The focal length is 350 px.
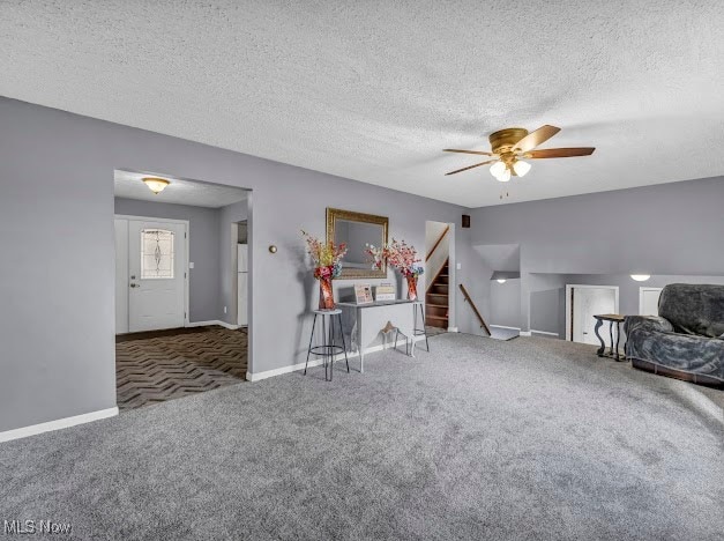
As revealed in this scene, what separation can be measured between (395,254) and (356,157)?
167 cm

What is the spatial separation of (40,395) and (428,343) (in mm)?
4286

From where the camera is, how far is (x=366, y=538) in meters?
1.56

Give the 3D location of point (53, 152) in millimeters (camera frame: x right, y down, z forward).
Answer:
(-2229, -856, 2520)

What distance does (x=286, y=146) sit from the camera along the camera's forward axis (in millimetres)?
3264

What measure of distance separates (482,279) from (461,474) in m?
5.10

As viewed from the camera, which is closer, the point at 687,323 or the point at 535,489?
the point at 535,489

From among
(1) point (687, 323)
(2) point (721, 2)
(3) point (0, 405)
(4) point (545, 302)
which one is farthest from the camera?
(4) point (545, 302)

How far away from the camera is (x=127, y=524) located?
163cm

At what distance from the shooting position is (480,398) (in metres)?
3.15

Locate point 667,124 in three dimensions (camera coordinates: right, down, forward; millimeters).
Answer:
(2342, -1118, 2668)

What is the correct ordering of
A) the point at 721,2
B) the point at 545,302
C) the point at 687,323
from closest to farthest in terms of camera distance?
the point at 721,2, the point at 687,323, the point at 545,302

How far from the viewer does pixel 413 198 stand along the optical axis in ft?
17.8

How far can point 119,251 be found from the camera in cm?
577

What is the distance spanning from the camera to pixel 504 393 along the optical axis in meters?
3.27

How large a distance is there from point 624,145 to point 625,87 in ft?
4.20

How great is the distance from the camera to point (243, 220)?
242 inches

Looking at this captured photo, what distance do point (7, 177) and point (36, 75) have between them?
0.76 metres

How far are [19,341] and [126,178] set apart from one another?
2.74 metres

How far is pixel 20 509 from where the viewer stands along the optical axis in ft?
5.66

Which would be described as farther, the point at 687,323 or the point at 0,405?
the point at 687,323

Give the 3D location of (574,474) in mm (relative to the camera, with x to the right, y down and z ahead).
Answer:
(1238, 1188, 2031)

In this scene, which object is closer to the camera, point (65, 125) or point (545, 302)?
point (65, 125)
